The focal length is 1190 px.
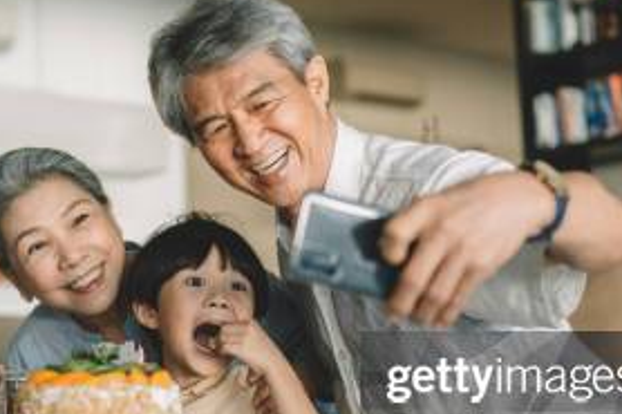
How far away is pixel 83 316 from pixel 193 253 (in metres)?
0.40

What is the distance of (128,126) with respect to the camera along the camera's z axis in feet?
19.8

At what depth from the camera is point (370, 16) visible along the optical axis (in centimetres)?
647

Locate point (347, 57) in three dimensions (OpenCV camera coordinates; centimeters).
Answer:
(20, -81, 645)

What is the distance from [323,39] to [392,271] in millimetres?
5591

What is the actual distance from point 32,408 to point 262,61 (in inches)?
22.8

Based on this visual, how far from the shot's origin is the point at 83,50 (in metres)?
6.55

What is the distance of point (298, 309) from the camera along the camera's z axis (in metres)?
1.85

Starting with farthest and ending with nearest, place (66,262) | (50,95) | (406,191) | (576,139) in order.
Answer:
(50,95) → (576,139) → (66,262) → (406,191)

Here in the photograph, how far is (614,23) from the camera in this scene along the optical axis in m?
4.65

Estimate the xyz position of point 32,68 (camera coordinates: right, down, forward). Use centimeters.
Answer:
(-148, -74, 628)

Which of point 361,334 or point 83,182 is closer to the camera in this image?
point 361,334

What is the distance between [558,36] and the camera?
15.6ft

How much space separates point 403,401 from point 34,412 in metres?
0.51

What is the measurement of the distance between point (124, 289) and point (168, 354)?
0.79 feet

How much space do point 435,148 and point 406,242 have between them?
554mm

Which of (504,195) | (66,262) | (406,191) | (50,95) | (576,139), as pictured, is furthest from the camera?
(50,95)

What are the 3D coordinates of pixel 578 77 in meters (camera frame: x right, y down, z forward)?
(1.05, -0.51, 4.79)

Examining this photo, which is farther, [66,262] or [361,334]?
[66,262]

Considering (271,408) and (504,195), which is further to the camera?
(271,408)

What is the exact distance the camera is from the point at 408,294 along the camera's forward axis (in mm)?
1007

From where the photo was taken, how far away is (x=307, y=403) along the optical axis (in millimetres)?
1511

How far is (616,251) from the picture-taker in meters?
1.26
